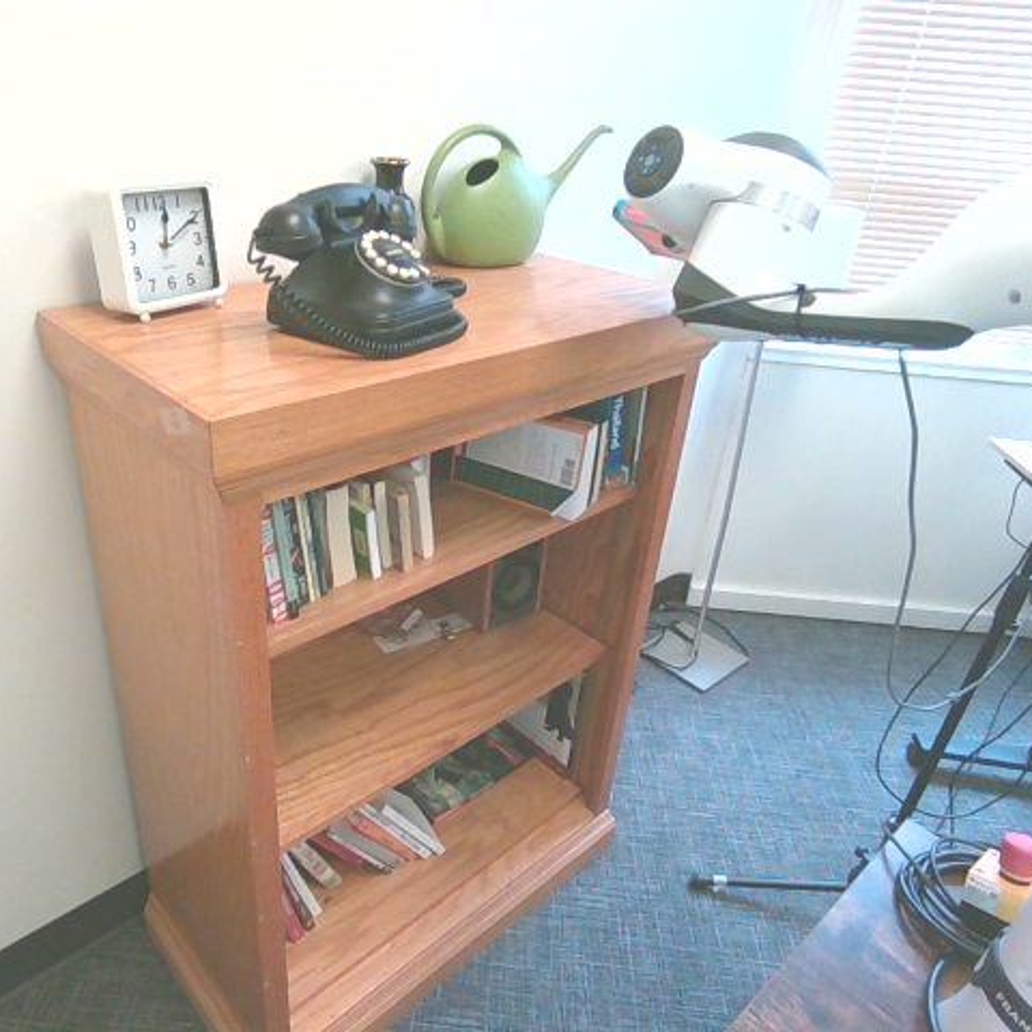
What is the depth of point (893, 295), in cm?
68.0
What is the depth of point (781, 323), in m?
0.75
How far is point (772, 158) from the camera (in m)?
0.76
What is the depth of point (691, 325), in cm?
81.7
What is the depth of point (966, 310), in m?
0.65
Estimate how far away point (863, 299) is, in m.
0.70
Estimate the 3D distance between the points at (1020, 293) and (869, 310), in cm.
10.2
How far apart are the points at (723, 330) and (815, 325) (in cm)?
8.6
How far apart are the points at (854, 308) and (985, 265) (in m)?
0.10
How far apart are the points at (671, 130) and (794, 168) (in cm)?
11.4
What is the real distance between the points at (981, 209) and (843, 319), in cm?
11.8
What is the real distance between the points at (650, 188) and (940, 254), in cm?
25.2
